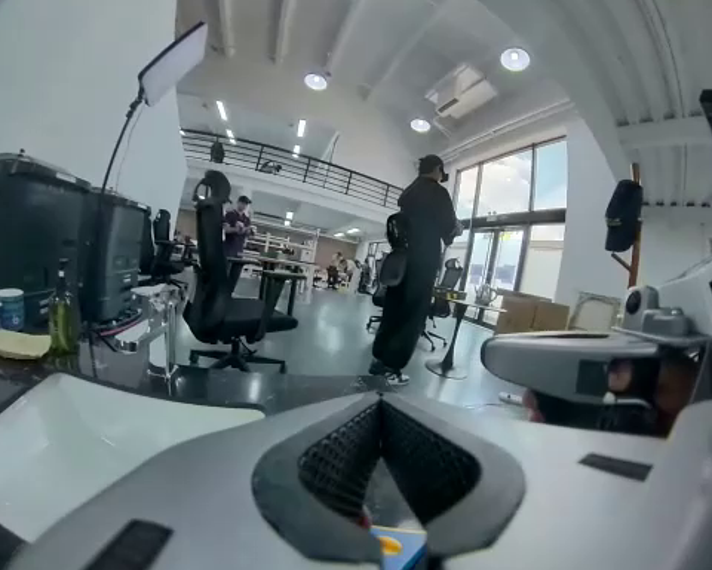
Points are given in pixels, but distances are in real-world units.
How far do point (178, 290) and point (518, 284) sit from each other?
615.3 cm

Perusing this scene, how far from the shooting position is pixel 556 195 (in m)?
3.316

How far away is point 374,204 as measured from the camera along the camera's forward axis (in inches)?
252.79

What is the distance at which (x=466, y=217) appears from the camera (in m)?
5.672

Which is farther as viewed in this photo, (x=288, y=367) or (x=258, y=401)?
(x=288, y=367)

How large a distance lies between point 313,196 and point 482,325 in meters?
5.440

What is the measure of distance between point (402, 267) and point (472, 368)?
154.3cm

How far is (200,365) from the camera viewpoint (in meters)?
1.337

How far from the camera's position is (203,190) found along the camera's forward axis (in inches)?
38.48

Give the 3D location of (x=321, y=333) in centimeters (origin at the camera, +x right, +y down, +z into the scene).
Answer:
(-41.9, 57.4, 263.6)

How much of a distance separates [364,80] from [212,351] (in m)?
7.071

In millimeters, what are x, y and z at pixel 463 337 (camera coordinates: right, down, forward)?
(1810, 907, 3478)

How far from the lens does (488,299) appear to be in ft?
6.571

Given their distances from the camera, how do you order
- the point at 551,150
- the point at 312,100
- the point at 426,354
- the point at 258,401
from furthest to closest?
the point at 312,100
the point at 551,150
the point at 426,354
the point at 258,401

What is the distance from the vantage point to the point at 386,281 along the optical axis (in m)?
1.572

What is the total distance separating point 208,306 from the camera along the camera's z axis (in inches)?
39.75

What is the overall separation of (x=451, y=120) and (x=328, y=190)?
4129 mm

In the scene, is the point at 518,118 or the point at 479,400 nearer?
the point at 479,400

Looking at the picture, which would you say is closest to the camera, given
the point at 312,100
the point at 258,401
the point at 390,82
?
the point at 258,401

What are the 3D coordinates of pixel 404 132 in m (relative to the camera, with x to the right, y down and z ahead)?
(1.477, -4.949, 6.284)

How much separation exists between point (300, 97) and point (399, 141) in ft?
11.095

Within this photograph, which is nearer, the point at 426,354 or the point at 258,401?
the point at 258,401

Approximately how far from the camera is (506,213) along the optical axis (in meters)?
4.472
